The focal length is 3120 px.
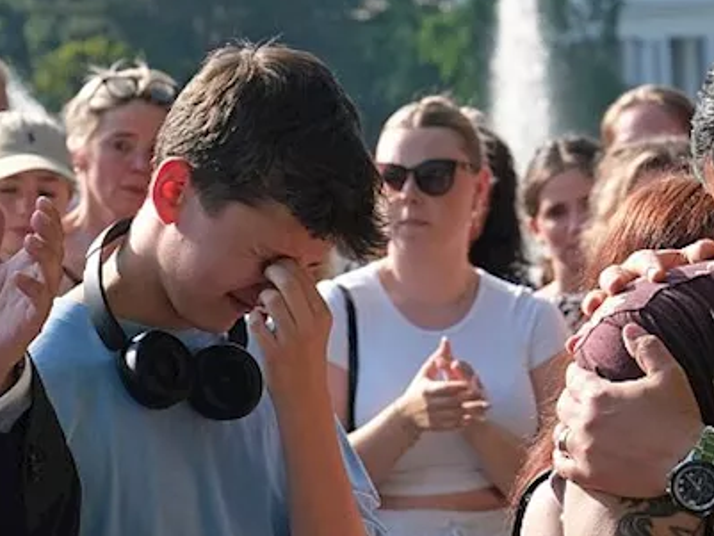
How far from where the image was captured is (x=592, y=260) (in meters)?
5.71

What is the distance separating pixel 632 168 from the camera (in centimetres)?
699

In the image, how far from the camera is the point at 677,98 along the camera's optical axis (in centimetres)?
1030

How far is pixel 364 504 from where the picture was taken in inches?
197

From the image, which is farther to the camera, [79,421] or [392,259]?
[392,259]

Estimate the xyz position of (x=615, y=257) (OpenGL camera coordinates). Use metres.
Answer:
(0.44, 0.02, -5.37)

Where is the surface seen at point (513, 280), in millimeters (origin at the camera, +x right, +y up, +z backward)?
(475, -38, -9457)

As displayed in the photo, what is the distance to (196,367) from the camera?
4.57 meters

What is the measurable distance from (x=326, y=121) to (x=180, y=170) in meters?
0.23

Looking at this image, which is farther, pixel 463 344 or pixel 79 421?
pixel 463 344

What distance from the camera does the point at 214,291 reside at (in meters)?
4.62

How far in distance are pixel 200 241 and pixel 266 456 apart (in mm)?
349

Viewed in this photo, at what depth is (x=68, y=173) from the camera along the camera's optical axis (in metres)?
8.29

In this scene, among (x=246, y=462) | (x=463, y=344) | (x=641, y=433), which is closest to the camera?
(x=641, y=433)

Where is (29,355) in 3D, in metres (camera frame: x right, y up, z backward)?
(-0.46, -0.12, -4.42)

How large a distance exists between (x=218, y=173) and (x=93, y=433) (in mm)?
422

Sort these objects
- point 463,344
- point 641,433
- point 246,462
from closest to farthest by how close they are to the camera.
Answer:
point 641,433, point 246,462, point 463,344

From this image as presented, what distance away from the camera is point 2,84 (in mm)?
9431

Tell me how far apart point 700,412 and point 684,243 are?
51.2 inches

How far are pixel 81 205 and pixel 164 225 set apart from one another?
357cm

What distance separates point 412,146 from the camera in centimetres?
818

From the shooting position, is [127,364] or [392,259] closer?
[127,364]

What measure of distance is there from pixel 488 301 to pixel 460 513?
642 mm
